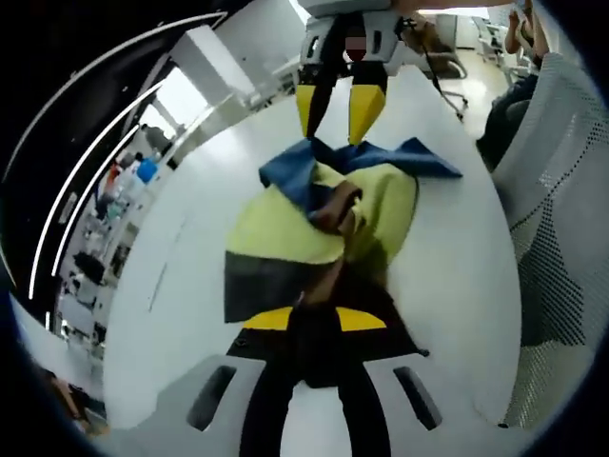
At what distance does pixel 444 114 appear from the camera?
22.9 cm

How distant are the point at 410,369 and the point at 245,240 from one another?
6.86 inches

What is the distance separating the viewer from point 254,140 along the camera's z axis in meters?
0.48

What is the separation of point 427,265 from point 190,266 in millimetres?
347

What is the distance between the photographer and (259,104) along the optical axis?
284.6cm

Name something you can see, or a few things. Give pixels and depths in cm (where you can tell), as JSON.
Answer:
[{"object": "template", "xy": [257, 287], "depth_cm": 15.1}, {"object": "white table", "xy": [190, 287], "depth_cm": 26.9}, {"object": "crumpled garment", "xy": [285, 228], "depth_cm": 17.2}, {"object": "grey mesh chair", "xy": [560, 190]}]

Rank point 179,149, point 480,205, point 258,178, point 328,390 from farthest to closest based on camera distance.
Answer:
point 179,149 > point 258,178 > point 480,205 > point 328,390

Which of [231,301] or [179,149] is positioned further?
[179,149]

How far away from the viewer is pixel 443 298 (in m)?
0.12

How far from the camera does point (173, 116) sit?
12.820ft

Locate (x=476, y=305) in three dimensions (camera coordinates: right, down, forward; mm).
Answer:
(124, 62, 106)

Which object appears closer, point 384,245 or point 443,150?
point 384,245

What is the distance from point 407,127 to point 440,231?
177 mm

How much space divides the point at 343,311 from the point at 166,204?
2.566ft

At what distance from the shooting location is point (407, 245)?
163 mm

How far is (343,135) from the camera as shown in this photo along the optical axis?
30.3 cm

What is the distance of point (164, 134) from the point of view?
10.666 ft

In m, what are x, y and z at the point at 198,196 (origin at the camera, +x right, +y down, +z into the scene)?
(-0.293, -0.068, 0.456)
